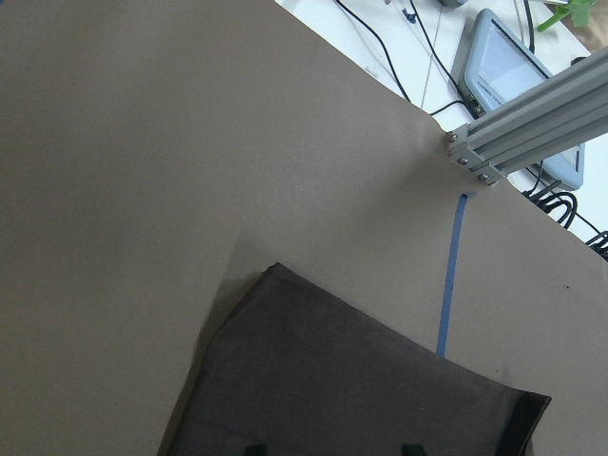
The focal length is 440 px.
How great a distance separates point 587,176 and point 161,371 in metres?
0.886

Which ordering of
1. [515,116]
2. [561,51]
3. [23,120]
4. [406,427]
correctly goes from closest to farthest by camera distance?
[23,120] < [406,427] < [515,116] < [561,51]

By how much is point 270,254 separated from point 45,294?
140 mm

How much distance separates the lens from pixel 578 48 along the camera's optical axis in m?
1.023

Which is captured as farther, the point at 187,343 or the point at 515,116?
the point at 515,116

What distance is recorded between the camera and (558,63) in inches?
36.89

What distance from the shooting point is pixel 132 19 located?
1.016ft

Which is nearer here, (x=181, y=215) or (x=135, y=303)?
(x=135, y=303)

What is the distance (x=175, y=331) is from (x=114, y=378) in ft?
0.135

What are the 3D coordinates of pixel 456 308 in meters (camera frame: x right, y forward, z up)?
(0.138, 0.402, -0.071)

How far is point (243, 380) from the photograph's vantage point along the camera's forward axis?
0.278 meters

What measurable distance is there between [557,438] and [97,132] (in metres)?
0.482

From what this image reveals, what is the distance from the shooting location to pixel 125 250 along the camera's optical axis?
0.866ft

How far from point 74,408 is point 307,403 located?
0.141 m

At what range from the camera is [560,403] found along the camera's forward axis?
17.52 inches

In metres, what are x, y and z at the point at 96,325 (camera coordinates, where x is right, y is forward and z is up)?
(-0.115, 0.244, -0.052)

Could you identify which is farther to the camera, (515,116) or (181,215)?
(515,116)

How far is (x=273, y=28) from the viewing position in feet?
1.244

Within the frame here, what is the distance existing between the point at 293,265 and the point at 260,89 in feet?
0.471

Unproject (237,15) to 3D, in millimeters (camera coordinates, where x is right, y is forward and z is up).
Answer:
(-55, 362, 176)

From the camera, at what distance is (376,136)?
0.410 meters

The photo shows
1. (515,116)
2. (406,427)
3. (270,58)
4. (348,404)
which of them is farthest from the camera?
(515,116)

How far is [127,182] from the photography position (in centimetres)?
27.6
